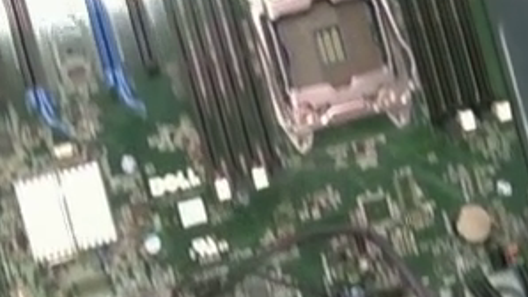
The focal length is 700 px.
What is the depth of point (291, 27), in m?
0.377
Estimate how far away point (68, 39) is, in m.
0.369
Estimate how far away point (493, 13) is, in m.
0.384
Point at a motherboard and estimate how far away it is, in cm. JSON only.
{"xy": [181, 43], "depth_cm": 37.3}
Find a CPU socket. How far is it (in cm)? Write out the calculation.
Pixel: (335, 53)
Edges: (263, 63), (397, 27)
Apparent size = √((397 − 263)² + (63 − 27)²) = 139 px
Actual size ≈ 7.6 cm
Depth = focal length × actual size ÷ apparent size = 700 × 7.6 ÷ 139 = 38.3 cm
